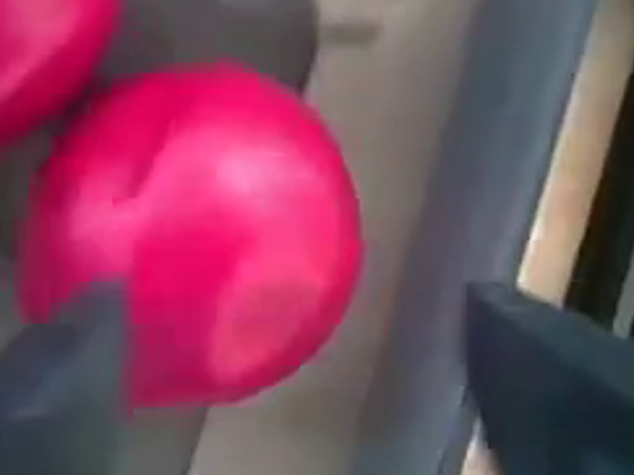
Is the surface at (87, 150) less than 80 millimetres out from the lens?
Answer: No
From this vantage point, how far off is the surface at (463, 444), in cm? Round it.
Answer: About 25 centimetres
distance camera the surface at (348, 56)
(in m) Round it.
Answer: About 0.21 metres
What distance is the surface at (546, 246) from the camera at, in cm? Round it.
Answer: About 25 centimetres
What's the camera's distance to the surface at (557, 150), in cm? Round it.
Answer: About 24 centimetres
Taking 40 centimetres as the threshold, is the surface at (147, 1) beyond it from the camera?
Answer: No
